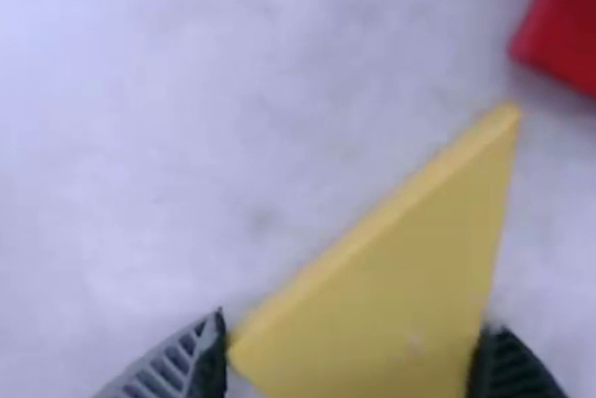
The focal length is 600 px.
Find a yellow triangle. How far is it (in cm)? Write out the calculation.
Position in the image: (360, 348)
Edge pixels: (283, 289), (479, 327)
Size in the image = √((479 − 283)² + (327 − 289)²) = 200 px
Actual size ≈ 3.6 cm
Depth = focal length × actual size / size in the image = 600 × 3.6 / 200 = 10.8 cm
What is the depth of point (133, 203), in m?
0.11
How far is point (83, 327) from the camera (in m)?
0.12
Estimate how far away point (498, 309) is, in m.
0.11
